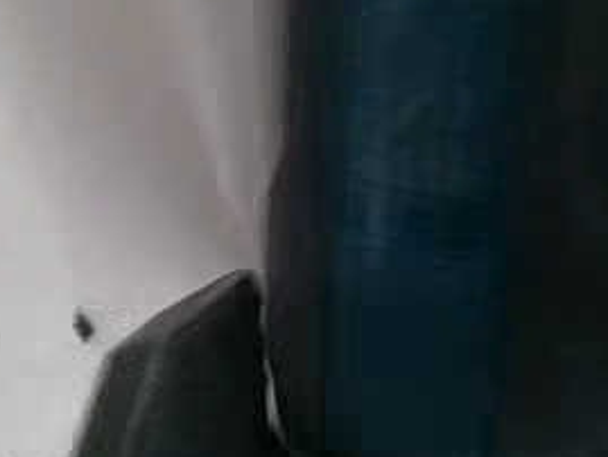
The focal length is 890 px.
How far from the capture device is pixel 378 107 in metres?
0.075

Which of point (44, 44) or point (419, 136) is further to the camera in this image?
point (44, 44)

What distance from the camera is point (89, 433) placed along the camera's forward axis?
7.8cm

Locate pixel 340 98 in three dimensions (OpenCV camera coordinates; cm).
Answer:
(0.3, -1.1, 7.7)

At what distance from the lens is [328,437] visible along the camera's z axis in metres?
0.086

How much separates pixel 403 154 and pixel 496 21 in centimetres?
1.3

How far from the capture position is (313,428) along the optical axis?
87mm

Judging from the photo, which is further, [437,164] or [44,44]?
[44,44]

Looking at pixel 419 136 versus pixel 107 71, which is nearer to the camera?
pixel 419 136

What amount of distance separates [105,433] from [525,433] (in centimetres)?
3.7

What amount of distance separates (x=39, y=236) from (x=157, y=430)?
0.048 meters

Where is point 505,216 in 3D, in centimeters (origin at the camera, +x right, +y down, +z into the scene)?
(1.7, -0.1, 7.5)

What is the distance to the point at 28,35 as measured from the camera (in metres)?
0.103

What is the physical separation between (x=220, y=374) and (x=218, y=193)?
2.8 cm

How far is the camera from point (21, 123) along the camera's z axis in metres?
0.108

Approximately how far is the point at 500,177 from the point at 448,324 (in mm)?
14

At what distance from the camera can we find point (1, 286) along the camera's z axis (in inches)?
4.68

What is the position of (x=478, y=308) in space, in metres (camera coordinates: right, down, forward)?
(0.015, 0.007, 0.077)

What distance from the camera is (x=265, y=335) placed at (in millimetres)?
95

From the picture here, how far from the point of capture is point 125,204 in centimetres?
11.1
